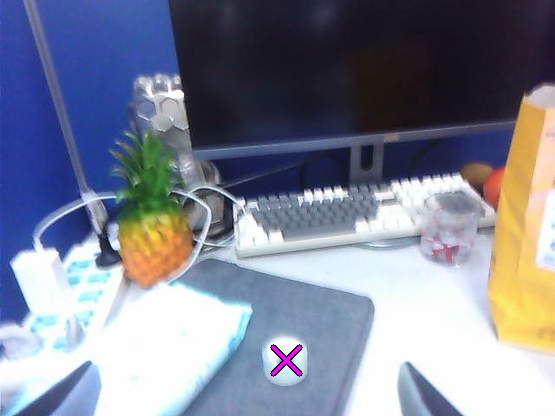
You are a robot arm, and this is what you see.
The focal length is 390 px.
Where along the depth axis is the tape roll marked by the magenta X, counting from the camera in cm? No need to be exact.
40cm or so.
